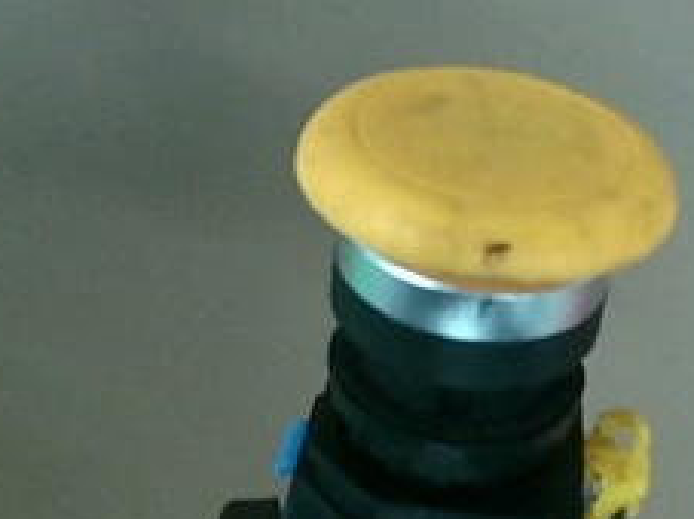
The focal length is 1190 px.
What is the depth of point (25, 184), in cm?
34.5
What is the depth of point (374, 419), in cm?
12.9
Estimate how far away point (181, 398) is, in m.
0.350
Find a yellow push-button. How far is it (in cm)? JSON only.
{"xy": [487, 181], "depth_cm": 12.2}
